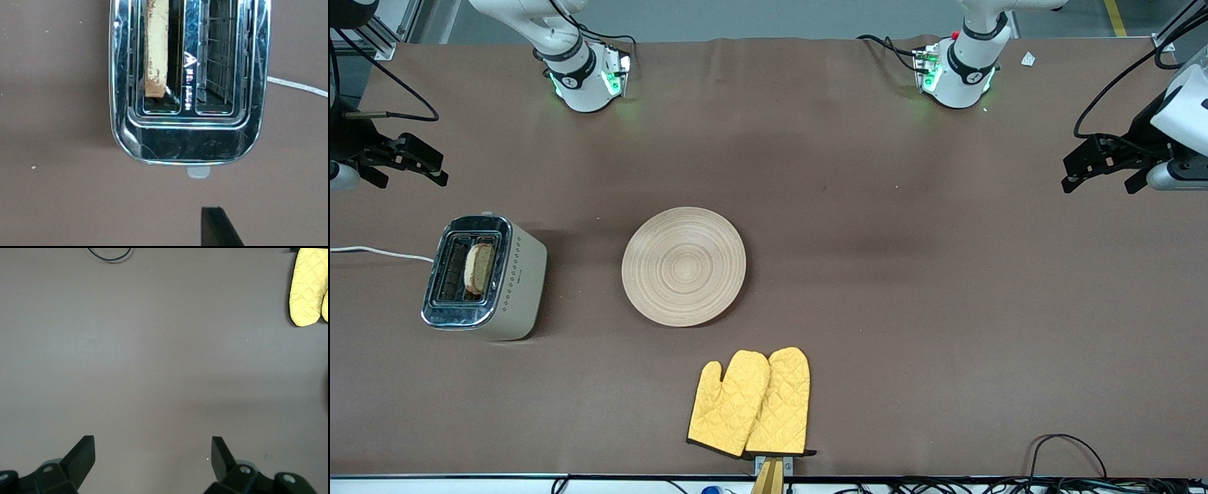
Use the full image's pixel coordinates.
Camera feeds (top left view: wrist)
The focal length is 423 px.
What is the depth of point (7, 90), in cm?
59.7
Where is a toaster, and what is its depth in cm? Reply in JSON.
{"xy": [193, 51], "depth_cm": 40.9}
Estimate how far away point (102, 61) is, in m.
0.591
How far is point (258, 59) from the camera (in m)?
0.413
